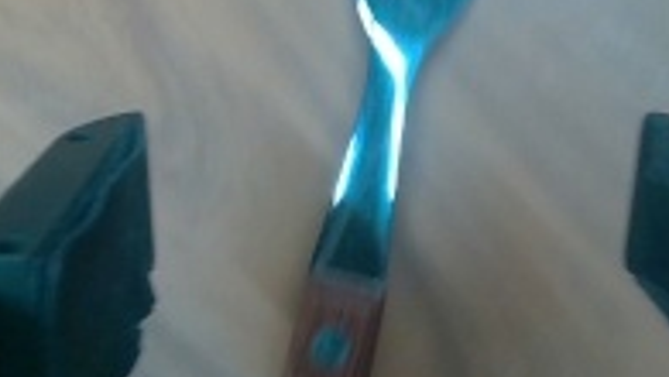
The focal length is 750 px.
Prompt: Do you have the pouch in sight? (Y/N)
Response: N

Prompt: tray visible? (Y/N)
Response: N

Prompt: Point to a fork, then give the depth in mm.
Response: (379, 135), 134 millimetres

